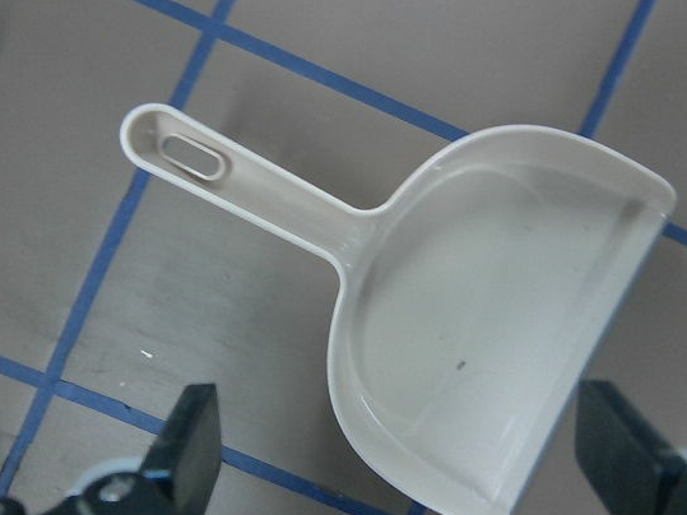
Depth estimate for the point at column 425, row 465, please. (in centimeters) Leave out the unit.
36.0

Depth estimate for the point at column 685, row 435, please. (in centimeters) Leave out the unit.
36.4

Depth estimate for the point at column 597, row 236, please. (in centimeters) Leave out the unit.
35.7

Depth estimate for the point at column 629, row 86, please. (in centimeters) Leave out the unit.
35.8

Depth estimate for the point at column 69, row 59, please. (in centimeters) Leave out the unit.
35.9

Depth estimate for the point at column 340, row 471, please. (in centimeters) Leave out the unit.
36.5

